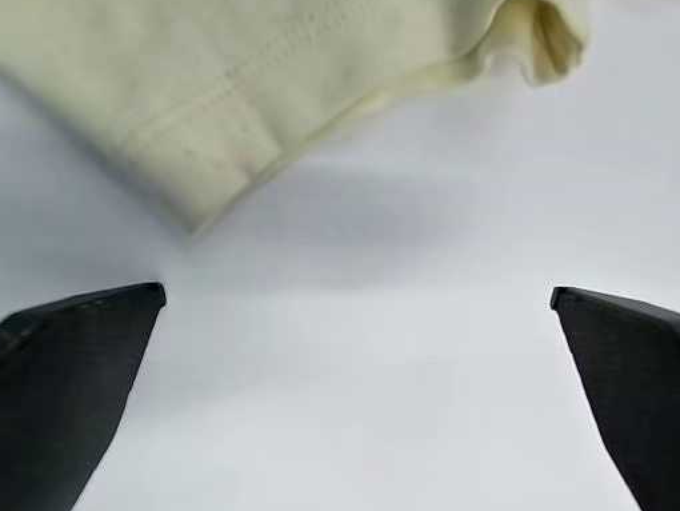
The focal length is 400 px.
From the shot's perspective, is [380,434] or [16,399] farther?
[380,434]

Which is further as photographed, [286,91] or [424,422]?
[424,422]

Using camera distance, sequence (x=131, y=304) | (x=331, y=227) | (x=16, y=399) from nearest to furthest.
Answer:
(x=16, y=399) → (x=131, y=304) → (x=331, y=227)

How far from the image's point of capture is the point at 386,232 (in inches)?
4.82

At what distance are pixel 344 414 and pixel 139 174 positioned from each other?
0.09 metres

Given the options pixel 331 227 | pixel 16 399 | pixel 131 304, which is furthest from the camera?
pixel 331 227

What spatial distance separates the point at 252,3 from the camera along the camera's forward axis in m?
0.09

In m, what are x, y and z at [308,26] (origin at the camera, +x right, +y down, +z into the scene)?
(-0.007, -0.052, 0.094)

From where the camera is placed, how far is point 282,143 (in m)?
0.10

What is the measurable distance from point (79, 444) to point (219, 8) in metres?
0.09

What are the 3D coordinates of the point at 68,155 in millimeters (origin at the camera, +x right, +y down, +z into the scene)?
(-63, -23, 98)

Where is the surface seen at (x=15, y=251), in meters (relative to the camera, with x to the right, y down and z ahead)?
(-0.075, -0.001, 0.098)

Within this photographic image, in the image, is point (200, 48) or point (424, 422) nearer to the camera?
point (200, 48)

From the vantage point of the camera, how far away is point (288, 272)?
0.381ft

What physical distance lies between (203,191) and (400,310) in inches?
2.66

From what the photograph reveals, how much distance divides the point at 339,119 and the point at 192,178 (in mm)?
37

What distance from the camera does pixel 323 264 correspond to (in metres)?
0.12

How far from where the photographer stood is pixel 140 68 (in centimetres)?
9.0

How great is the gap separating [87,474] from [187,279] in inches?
1.88

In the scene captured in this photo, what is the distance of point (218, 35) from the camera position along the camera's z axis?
9.2cm

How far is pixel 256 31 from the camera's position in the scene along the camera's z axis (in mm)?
93

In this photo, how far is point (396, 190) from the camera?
121 millimetres

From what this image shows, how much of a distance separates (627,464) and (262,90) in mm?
106
